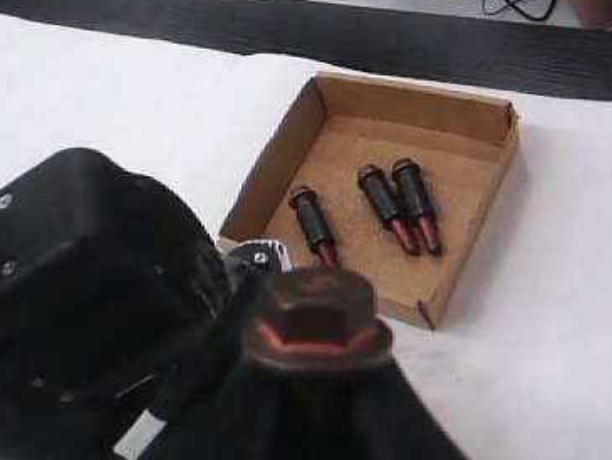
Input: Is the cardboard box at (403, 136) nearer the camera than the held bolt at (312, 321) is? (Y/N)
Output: N
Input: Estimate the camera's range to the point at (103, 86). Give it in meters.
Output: 0.733 meters
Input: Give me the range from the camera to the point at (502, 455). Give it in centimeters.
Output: 45.9 centimeters
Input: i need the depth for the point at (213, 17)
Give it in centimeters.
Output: 73.8 centimeters
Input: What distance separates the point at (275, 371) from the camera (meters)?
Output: 0.105 meters
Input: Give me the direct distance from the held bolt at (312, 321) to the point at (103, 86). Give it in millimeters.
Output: 672 millimeters
